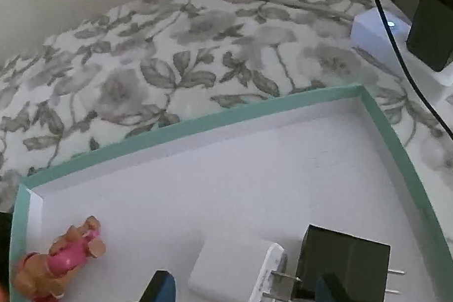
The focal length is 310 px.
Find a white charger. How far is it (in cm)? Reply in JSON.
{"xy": [235, 267], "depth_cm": 16.3}
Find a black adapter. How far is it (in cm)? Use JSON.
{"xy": [444, 20], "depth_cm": 16.9}
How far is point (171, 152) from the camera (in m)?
0.230
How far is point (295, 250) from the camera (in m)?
0.192
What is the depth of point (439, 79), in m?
0.212
